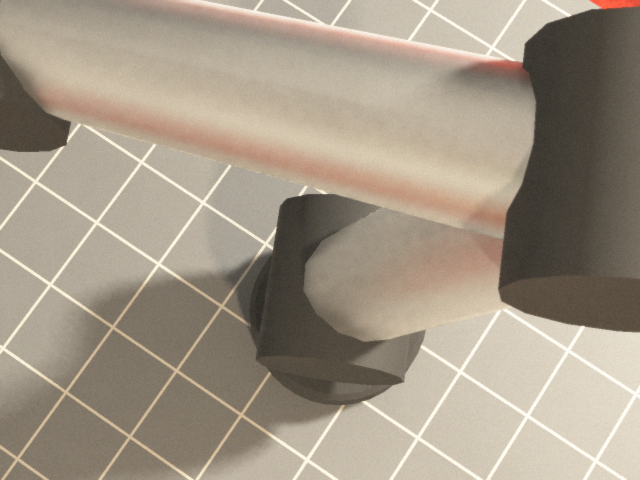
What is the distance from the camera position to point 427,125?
454 mm

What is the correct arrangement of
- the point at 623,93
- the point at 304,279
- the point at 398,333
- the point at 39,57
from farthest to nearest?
the point at 304,279
the point at 398,333
the point at 39,57
the point at 623,93

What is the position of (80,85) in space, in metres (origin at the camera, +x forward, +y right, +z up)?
(0.546, -0.113, 0.073)

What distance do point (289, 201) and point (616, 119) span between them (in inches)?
13.37

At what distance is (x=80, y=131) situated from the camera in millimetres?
863

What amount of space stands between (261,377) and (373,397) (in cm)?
8.0

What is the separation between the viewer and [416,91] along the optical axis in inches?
18.11

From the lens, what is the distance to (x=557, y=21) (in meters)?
0.44

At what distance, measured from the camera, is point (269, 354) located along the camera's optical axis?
27.54 inches

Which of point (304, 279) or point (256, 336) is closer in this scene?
point (304, 279)

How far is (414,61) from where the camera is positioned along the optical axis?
0.47 m

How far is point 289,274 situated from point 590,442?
26.1 cm

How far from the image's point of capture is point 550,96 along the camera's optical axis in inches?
16.97

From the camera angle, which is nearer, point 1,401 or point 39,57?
point 39,57

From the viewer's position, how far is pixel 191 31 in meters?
0.52

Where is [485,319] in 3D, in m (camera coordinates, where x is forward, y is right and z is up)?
(0.830, 0.118, -0.057)

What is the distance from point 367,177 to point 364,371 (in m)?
0.25

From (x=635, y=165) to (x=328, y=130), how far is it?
130mm

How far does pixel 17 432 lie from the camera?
0.81 meters

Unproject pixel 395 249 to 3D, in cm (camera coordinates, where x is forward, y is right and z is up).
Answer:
(57.1, 3.7, -0.5)

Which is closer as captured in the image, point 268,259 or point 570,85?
point 570,85

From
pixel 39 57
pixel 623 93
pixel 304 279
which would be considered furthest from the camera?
pixel 304 279

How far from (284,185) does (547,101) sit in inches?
17.19
